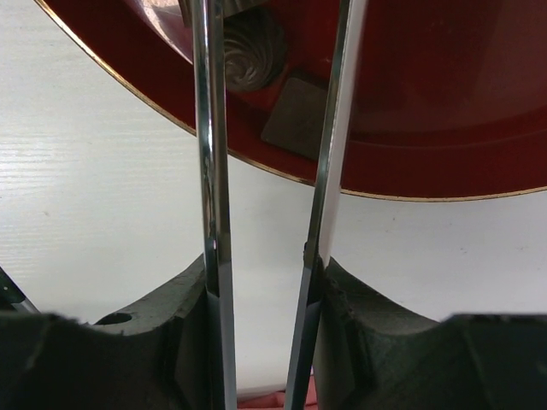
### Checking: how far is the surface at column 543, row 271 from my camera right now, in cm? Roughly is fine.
I'd estimate 22 cm.

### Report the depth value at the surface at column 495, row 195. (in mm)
Roughly 146 mm.

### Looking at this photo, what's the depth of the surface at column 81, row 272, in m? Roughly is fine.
It's roughly 0.23 m from the lens.

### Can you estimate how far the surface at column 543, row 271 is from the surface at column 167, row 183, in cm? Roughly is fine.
About 22 cm apart.

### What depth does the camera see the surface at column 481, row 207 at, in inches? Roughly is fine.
Roughly 7 in from the viewpoint.

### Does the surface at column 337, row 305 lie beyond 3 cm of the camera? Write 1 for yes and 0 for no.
1

